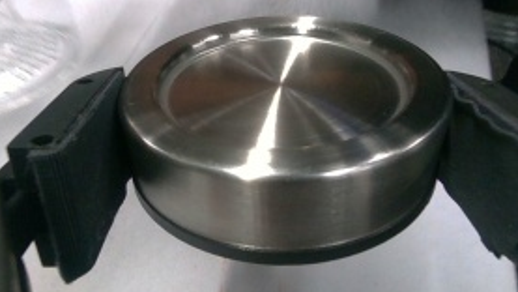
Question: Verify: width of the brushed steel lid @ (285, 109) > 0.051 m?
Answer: yes

